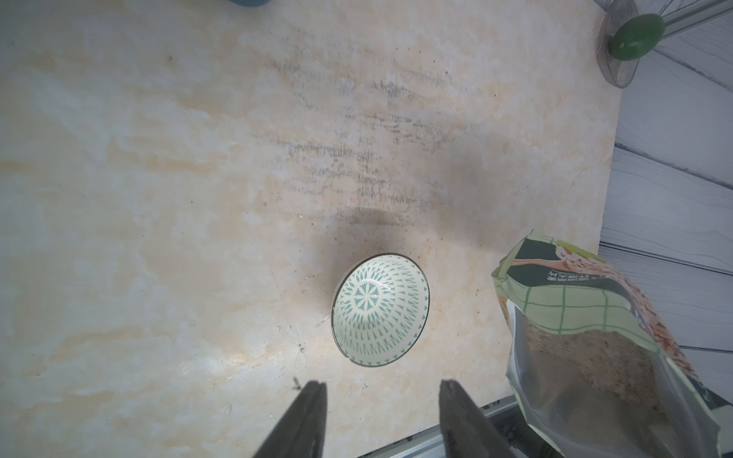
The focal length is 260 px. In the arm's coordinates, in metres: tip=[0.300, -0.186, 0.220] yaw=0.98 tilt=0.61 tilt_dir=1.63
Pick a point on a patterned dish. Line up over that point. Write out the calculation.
Patterned dish: pixel (383, 294)
Going straight down, the gripper lands at: (281, 272)
Error right in the picture ≈ 0.118 m
Error up in the picture ≈ -0.038 m
Picture right, in the arm's axes = (cos(yaw), sin(yaw)) = (cos(0.98), sin(0.98)) = (0.557, 0.830)
Picture up, in the arm's axes = (-sin(yaw), cos(yaw)) = (-0.830, 0.557)
Move = error right * picture right + error up * picture up = 0.118 * (0.557, 0.830) + (-0.038) * (-0.830, 0.557) = (0.097, 0.077) m
Target = tip + move = (0.300, -0.186) + (0.097, 0.077) = (0.397, -0.109) m
Length of the move = sqrt(0.097^2 + 0.077^2) = 0.124 m
Lined up to begin with (within 0.02 m)? 0.124 >= 0.02, so no
